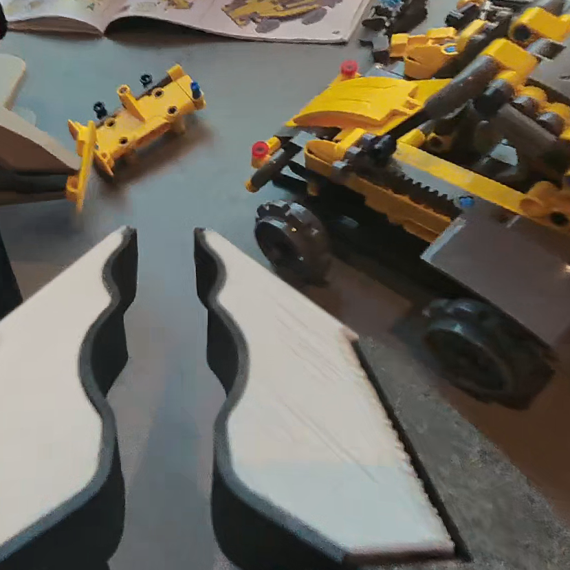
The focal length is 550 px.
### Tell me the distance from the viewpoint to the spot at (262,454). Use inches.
roughly 3.0 inches

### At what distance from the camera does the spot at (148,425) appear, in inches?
roughly 8.7 inches

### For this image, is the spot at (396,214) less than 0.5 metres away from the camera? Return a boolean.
true

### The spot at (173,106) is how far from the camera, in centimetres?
roughly 30.4 centimetres

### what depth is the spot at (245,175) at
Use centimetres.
roughly 29.3 centimetres

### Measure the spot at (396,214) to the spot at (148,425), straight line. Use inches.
roughly 5.0 inches

